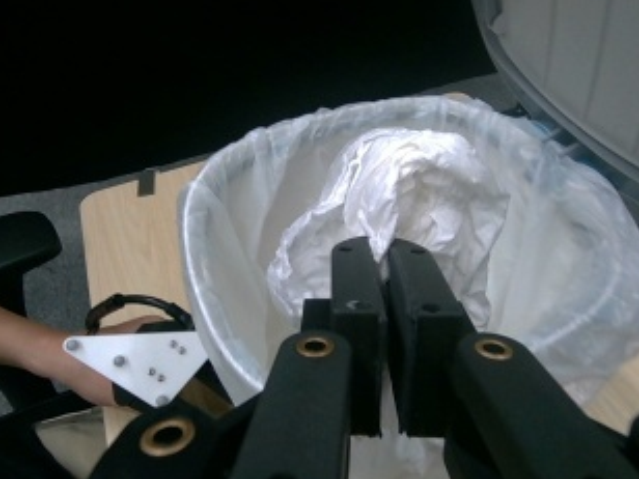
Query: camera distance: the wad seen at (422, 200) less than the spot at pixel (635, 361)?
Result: Yes.
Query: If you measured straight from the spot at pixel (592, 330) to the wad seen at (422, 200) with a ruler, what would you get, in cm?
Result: My estimate is 11.2 cm.
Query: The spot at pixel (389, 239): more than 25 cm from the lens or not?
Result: No.
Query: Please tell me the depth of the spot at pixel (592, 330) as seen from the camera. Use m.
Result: Roughly 0.185 m.
